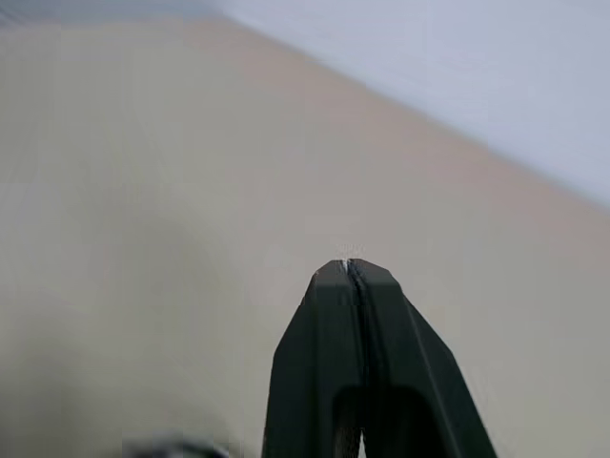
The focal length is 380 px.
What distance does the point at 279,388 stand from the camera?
6.1 cm

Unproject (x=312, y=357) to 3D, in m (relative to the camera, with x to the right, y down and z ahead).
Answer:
(0.002, 0.022, 0.064)

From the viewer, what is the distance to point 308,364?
6.3cm

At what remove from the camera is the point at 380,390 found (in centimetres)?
6.2

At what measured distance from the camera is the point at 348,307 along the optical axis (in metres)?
0.07

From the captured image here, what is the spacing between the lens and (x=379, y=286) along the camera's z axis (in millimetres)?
75

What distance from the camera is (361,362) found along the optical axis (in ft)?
0.21

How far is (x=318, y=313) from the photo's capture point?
7.0 cm

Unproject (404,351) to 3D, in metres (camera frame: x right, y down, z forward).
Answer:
(0.018, 0.021, 0.063)

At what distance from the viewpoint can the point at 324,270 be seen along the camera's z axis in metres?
0.09

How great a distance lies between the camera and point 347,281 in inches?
3.11

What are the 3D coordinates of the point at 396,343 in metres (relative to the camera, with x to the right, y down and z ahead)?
(0.016, 0.020, 0.064)
